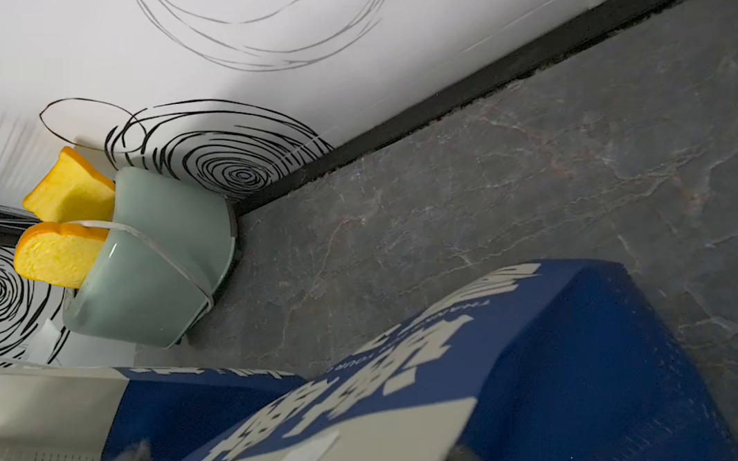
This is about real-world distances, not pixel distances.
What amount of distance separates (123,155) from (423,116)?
1.253ft

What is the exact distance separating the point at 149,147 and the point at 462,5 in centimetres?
39.0

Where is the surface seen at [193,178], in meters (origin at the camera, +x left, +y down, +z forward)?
(0.247, -0.068, 0.616)

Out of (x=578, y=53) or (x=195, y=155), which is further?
(x=195, y=155)

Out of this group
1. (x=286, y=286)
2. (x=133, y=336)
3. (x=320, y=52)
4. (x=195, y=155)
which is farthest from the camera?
(x=133, y=336)

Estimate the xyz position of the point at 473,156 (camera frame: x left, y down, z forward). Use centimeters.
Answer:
(-7.7, -5.4, 37.3)

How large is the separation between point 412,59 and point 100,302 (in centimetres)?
44.6

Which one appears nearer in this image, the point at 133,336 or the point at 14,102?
the point at 14,102

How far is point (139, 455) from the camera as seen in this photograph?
0.087 meters

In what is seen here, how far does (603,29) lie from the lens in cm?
33.5

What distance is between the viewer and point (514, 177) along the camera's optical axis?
0.347m

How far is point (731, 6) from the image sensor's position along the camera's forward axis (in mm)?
276

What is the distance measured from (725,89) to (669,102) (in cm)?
2.4

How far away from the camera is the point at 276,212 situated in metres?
0.553

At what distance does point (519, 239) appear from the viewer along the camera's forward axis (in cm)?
33.7

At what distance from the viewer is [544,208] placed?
32.8 cm

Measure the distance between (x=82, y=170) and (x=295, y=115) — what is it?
267mm

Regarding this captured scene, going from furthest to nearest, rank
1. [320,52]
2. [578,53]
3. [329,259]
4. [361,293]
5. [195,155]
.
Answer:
[195,155]
[329,259]
[361,293]
[320,52]
[578,53]

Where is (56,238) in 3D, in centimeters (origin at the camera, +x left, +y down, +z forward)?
(35.4, 0.9, 47.8)

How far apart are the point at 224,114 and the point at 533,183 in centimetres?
31.2

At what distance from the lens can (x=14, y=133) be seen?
48.6cm

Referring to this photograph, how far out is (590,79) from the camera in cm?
32.1
